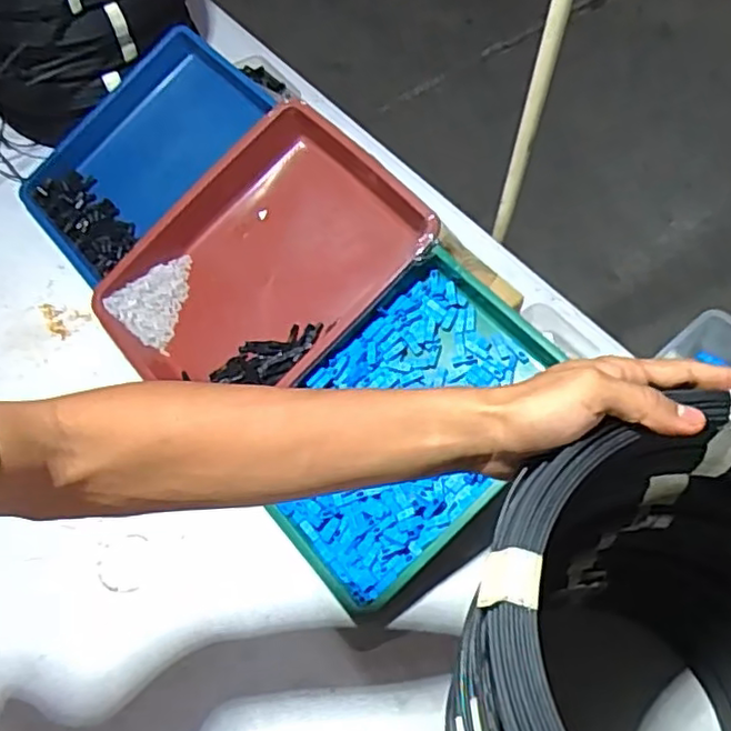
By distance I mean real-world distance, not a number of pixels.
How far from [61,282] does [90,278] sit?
0.121 feet

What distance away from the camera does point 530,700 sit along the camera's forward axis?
0.30m

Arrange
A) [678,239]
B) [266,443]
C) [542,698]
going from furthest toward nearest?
[678,239] > [266,443] > [542,698]

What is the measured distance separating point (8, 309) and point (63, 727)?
0.48m

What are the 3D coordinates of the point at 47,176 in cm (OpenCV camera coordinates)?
(-42.4, -25.2, 93.8)

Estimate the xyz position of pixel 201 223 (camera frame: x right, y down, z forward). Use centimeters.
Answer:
(-19.5, -16.9, 83.9)

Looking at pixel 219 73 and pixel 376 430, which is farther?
pixel 219 73

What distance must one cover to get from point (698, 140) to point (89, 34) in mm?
1802

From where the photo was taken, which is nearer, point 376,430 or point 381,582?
point 376,430

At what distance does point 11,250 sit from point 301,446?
69.1cm

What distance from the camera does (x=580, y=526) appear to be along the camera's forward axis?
1.571 ft

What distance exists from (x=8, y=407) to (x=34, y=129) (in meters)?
0.77

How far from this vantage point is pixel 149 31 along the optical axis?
2.931ft

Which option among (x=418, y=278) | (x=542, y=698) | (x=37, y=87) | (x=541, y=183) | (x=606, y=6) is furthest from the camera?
(x=606, y=6)

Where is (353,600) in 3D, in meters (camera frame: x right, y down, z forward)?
(-0.011, 0.224, 0.673)

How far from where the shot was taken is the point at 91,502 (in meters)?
0.38

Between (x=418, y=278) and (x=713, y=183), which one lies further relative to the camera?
(x=713, y=183)

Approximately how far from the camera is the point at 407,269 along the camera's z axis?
741 mm

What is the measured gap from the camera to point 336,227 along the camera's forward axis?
812 millimetres

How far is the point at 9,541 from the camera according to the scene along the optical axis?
0.71m

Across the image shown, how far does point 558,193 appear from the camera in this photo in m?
2.10

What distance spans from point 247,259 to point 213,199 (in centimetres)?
8.1

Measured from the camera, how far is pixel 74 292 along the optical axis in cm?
86.4
